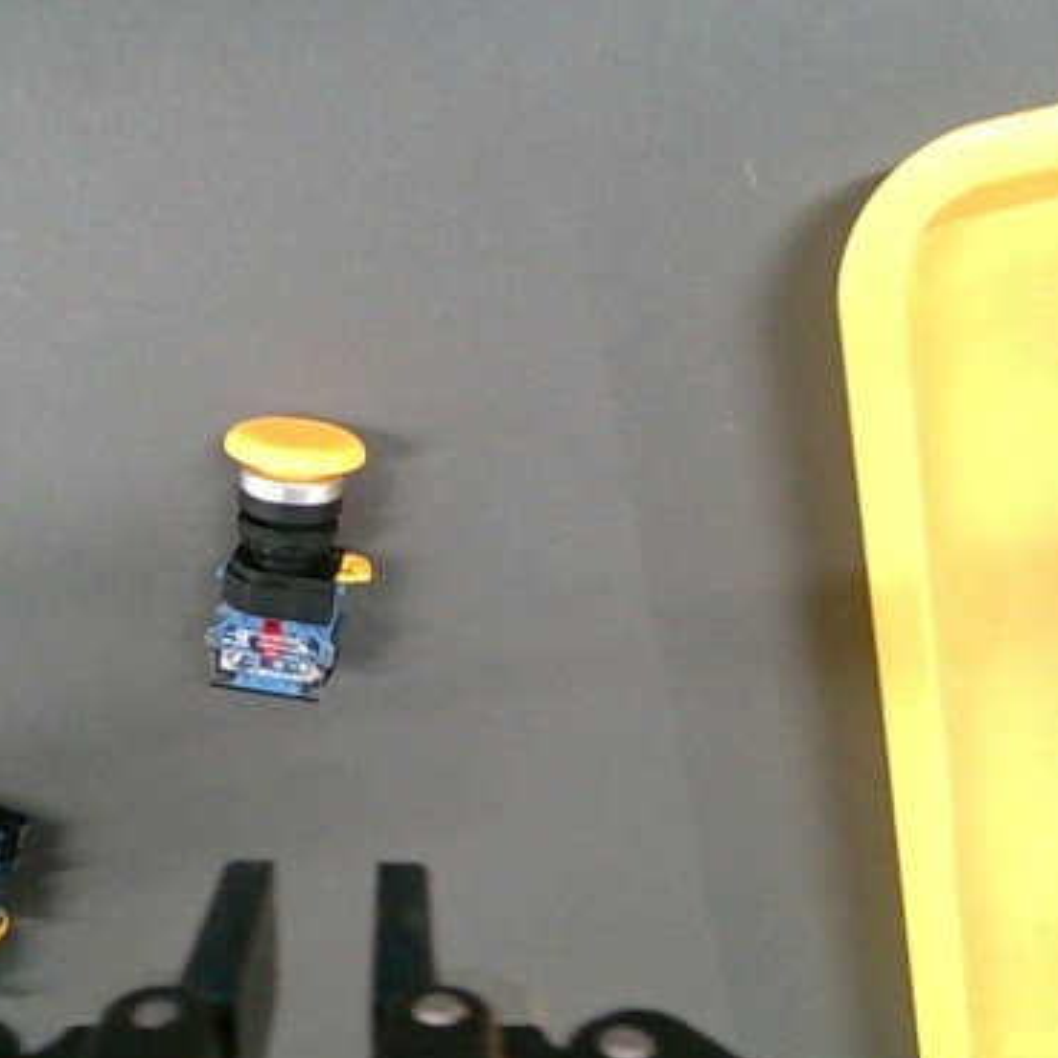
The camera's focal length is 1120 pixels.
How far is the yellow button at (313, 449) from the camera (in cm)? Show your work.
Actual size ≈ 3.9 cm
Edge pixels: (225, 449), (363, 449)
Size in the image = 363 - 225 = 138 px
Distance from the camera = focal length × actual size / size in the image = 1120 × 3.9 / 138 = 31.7 cm
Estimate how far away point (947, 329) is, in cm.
30.1
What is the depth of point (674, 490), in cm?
32.5
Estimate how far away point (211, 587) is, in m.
0.347
